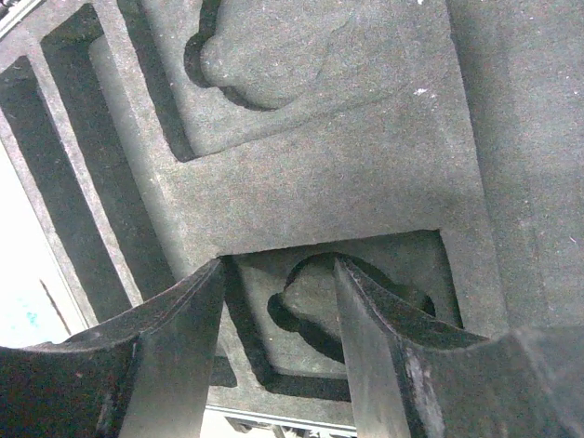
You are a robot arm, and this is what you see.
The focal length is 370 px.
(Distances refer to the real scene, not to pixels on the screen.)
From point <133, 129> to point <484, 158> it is 0.149 meters.
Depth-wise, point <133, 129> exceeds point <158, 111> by 0.033 meters.
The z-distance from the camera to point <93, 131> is 0.170 meters.
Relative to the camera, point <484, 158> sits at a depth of 0.106 meters.
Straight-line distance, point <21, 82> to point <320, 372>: 0.207 meters.
